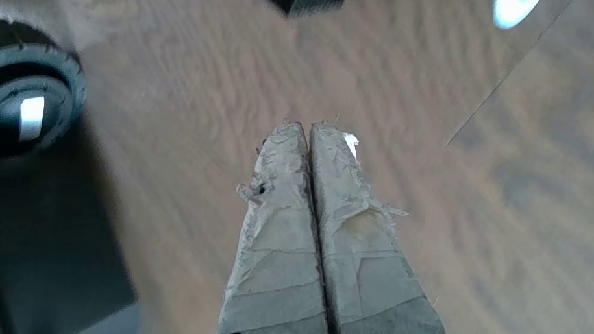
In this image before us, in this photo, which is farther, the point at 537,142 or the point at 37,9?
the point at 37,9

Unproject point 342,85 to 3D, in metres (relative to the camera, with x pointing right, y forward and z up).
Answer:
(0.030, 0.281, 0.055)

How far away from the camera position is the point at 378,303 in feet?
0.243

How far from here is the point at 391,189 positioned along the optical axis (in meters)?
0.282

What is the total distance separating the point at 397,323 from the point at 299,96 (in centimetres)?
24.4

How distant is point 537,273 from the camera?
0.806 ft

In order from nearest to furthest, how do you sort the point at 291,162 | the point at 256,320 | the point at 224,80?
the point at 256,320 < the point at 291,162 < the point at 224,80

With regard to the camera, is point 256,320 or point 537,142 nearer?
point 256,320

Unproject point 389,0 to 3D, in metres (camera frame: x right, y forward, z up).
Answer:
(0.055, 0.249, 0.099)

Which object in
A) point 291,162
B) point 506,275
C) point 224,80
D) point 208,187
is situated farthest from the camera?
point 208,187

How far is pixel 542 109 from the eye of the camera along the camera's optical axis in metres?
0.223

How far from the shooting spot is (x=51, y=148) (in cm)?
44.5

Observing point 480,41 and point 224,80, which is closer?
point 480,41

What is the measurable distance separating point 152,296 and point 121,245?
0.073m

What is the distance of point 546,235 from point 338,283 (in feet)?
0.681

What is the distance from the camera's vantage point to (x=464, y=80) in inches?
9.45

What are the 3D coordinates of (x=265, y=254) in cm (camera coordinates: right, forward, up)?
(-0.6, 8.2, -1.7)

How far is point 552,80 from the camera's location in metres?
0.218

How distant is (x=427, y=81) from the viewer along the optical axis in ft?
0.822

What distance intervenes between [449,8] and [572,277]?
16.2 centimetres

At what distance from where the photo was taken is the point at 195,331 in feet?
1.499

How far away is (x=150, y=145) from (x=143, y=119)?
0.028m

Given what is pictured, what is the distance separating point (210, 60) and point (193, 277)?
0.740 ft
